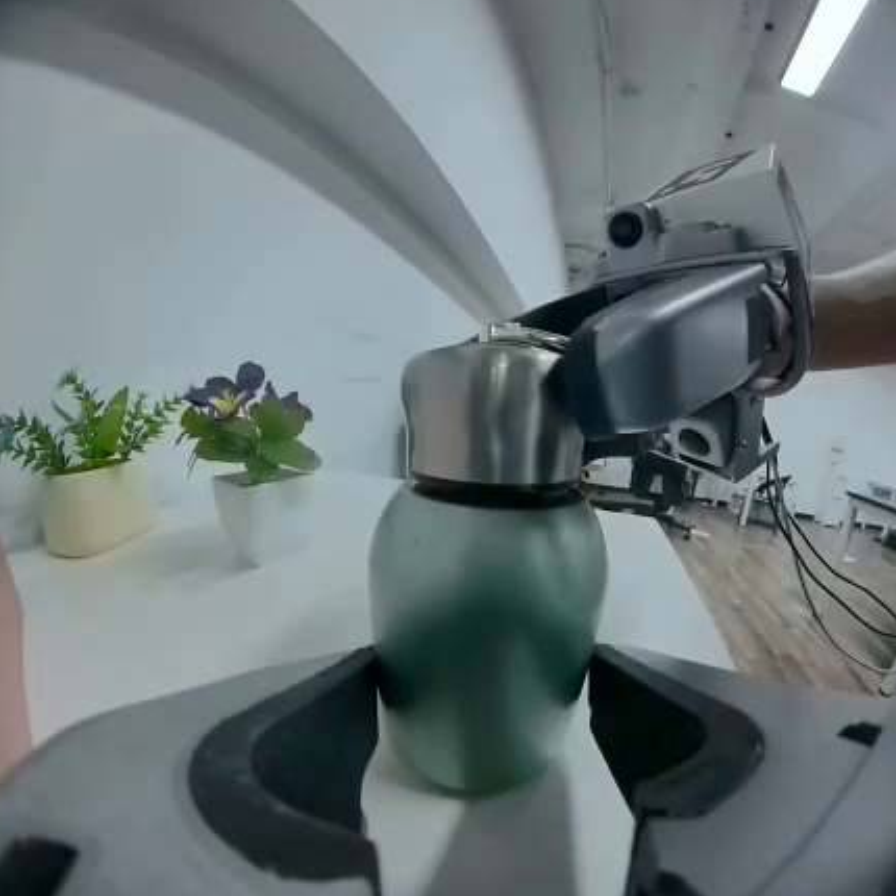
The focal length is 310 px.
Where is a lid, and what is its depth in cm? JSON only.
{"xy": [488, 419], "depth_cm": 6.1}
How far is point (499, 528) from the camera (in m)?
0.063
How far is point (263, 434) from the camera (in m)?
0.191
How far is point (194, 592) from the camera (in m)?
0.173
